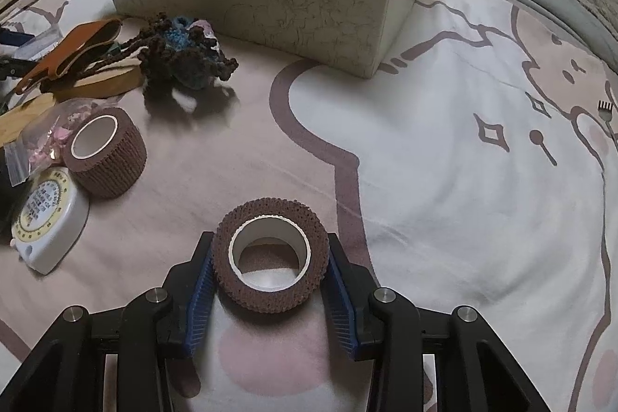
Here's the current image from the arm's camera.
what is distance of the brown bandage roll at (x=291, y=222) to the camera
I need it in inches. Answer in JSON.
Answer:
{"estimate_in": 4.1}
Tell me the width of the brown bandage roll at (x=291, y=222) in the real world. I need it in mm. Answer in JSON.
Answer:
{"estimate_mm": 41}
